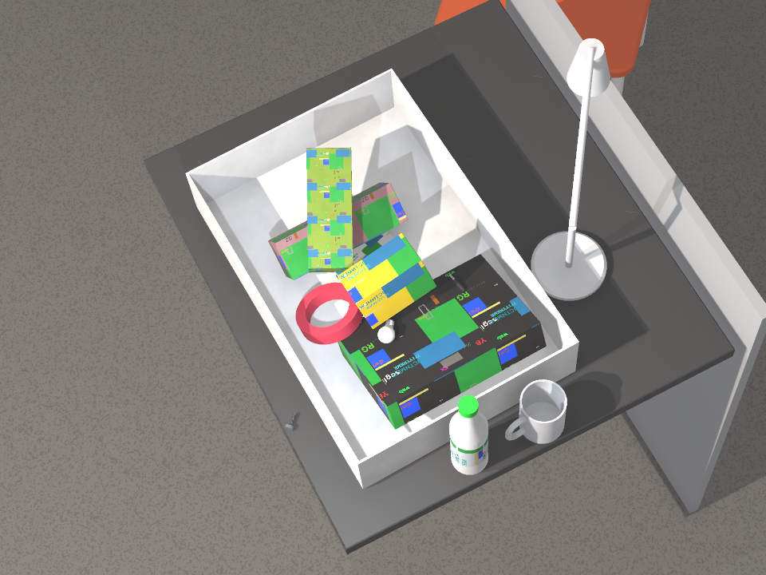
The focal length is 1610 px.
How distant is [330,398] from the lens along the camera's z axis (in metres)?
2.64

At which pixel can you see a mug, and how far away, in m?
(540, 413), 2.607 m

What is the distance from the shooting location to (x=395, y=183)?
280.9cm

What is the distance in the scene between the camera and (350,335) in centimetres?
262.1

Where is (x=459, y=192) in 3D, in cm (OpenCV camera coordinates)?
(13.0, -16.3, 274.7)

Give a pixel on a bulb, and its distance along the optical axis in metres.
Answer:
(387, 332), 2.569 metres

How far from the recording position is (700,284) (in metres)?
2.73

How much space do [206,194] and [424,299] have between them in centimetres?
44.2

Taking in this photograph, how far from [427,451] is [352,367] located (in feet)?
0.62

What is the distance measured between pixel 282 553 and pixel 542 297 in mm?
1136

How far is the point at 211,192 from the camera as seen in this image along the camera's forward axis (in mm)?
2791

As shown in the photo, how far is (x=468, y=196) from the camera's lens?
2.70 metres

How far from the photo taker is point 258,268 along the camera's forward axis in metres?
2.75

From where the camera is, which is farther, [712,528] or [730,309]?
[712,528]

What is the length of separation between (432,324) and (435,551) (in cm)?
98.7

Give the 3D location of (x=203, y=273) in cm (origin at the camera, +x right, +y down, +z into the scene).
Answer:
(-30.7, -2.4, 275.8)

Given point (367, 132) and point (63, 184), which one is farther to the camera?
point (63, 184)

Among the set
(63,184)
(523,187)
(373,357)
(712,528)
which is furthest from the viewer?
(63,184)

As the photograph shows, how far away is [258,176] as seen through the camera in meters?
2.83
